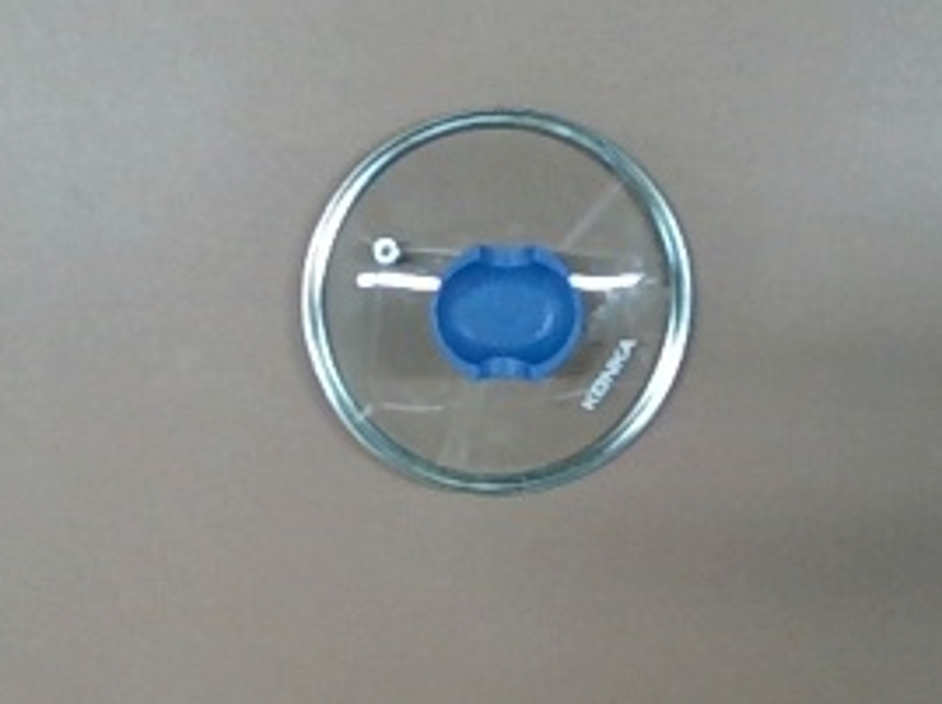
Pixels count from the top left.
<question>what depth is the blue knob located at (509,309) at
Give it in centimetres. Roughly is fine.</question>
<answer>56 centimetres</answer>
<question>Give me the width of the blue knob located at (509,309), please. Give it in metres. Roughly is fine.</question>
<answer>0.06 metres</answer>
